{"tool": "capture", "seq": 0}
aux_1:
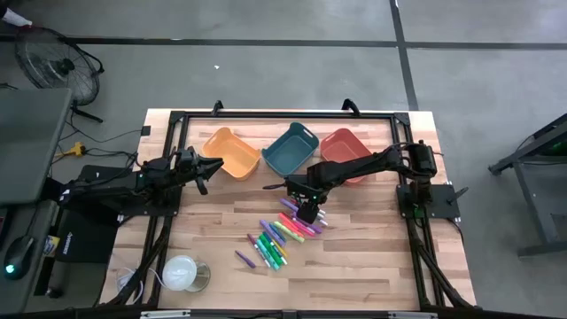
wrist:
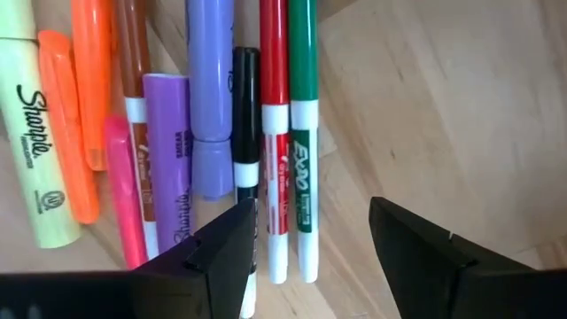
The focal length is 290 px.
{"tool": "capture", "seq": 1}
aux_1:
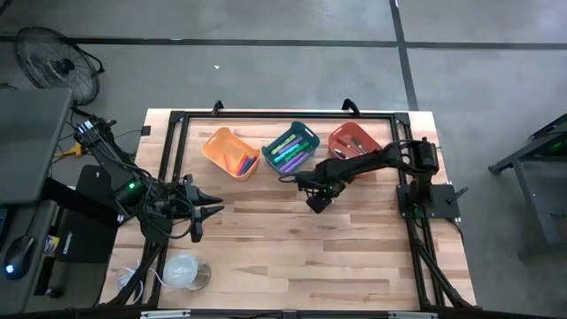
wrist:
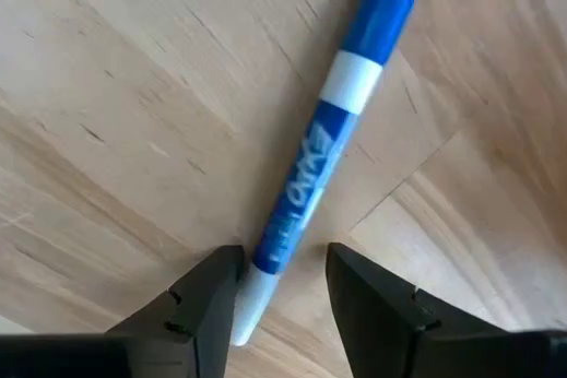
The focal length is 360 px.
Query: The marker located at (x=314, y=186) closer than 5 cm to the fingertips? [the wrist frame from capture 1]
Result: yes
